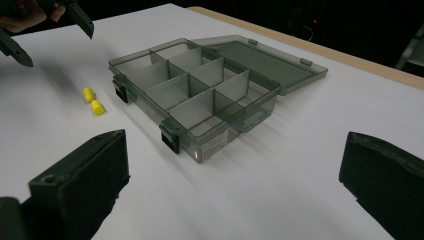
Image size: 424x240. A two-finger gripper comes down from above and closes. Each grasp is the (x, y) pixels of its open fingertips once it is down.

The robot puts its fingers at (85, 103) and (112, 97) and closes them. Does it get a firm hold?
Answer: No

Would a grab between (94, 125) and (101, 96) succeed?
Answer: Yes

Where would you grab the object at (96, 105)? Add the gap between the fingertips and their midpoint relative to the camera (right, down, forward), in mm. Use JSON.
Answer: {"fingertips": [[84, 113], [112, 105]], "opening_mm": 35, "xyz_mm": [-149, -14, 287]}

